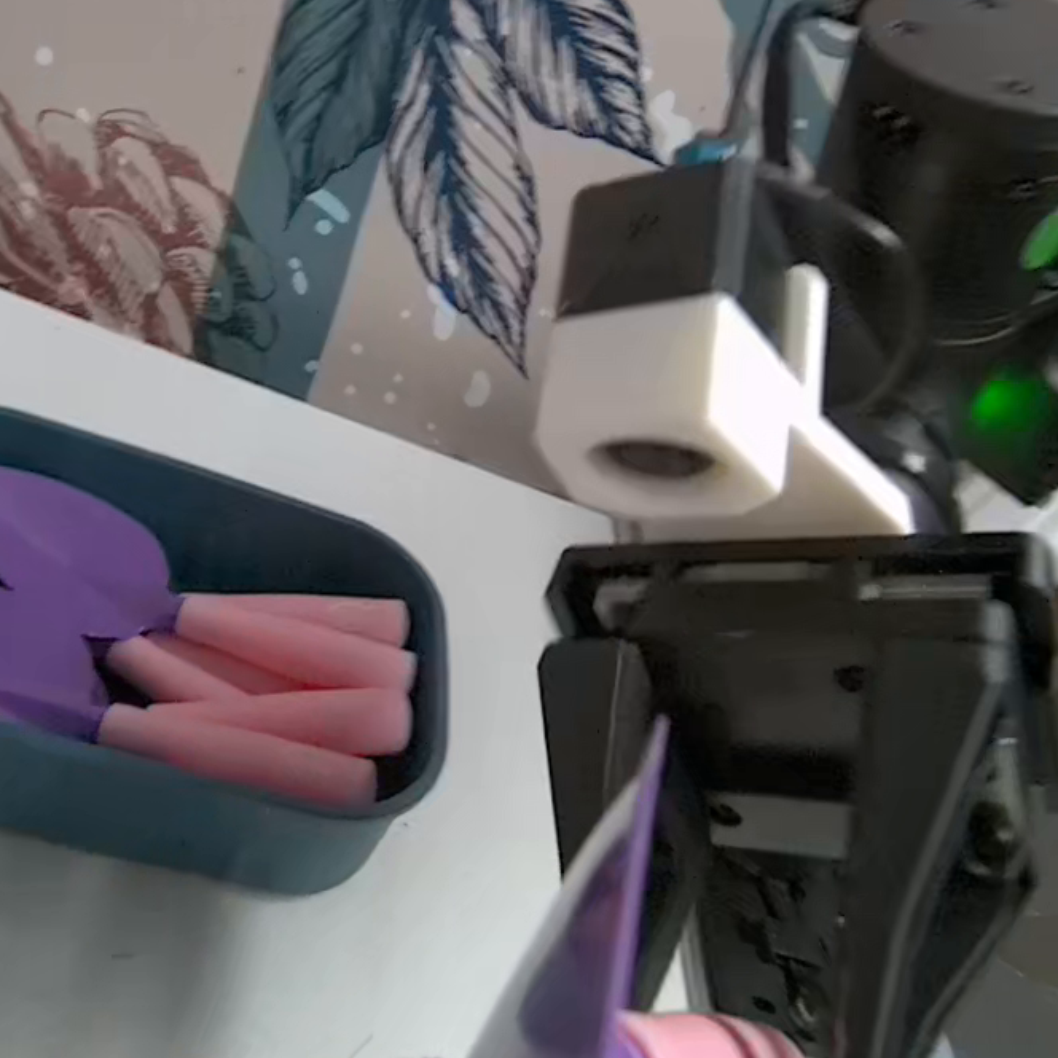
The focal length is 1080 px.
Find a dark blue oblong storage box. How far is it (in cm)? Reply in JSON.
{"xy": [86, 795], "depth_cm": 36.4}
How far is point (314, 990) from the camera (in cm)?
39.2
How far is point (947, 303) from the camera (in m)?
0.237
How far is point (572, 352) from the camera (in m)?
0.170
